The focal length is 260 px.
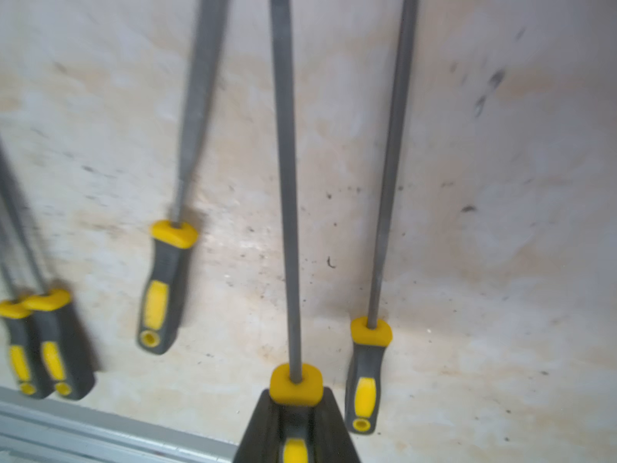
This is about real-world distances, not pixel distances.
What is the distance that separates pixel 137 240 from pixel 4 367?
15.8cm

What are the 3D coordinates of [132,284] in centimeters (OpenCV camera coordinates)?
(-8.3, 2.3, 11.7)

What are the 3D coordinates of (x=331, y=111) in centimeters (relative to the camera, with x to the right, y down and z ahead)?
(0.7, -3.4, 8.2)

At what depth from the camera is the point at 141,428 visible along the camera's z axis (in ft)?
0.54

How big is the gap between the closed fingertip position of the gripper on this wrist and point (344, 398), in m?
0.05

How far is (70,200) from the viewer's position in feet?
0.34

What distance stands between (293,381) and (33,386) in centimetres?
15.8

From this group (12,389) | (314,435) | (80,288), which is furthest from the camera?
(12,389)

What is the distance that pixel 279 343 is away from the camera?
0.398 feet

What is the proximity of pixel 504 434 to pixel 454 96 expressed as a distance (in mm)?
150

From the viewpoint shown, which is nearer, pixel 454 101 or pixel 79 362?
pixel 454 101

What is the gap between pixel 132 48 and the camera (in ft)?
0.26

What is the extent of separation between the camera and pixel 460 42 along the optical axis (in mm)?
73

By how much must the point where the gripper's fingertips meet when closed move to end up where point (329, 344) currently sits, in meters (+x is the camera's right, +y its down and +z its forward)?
(0.013, -0.005, 0.025)

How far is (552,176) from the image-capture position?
83 mm

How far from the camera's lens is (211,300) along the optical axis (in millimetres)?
116

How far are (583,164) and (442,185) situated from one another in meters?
0.04

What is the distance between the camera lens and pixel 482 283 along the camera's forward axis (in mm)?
99

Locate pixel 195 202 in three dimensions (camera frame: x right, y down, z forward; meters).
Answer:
(-0.044, -0.010, 0.098)

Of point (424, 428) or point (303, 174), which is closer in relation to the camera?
point (303, 174)

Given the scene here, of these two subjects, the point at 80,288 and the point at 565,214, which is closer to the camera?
the point at 565,214

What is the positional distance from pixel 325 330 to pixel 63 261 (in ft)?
0.41

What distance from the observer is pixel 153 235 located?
9.4 centimetres

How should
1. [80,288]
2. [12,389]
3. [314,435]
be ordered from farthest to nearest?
[12,389] → [80,288] → [314,435]

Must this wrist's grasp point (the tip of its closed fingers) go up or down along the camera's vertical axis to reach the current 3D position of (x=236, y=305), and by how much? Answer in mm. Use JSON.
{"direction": "up", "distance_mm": 22}

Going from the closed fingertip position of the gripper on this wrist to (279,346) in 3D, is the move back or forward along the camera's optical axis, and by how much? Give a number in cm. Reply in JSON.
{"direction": "forward", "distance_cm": 2.9}

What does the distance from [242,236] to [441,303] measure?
3.24 inches
